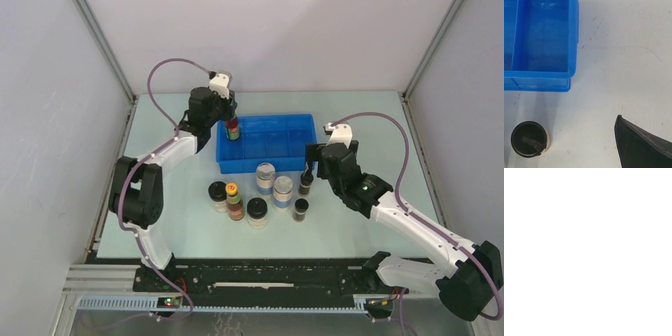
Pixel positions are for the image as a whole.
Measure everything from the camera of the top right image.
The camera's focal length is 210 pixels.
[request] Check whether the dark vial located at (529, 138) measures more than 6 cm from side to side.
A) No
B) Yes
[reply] A
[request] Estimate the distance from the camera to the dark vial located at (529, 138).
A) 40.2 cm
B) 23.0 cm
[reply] B
